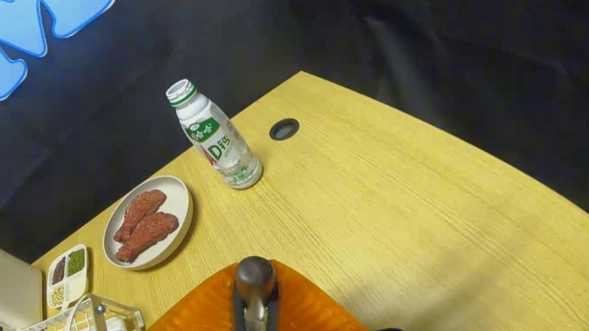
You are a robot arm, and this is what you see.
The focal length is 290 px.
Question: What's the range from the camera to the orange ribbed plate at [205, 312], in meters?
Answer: Approximately 0.093 meters.

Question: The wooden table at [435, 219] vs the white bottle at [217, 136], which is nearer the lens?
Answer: The wooden table.

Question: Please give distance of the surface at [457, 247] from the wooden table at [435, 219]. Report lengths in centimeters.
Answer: 4.6 centimeters or so.

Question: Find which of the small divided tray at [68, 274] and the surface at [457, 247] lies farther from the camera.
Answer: The farther one is the small divided tray at [68, 274].

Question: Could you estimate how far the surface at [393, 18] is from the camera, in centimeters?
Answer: Roughly 57.5 centimeters from the viewpoint.

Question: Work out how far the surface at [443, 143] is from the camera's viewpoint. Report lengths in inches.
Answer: Its depth is about 13.7 inches.

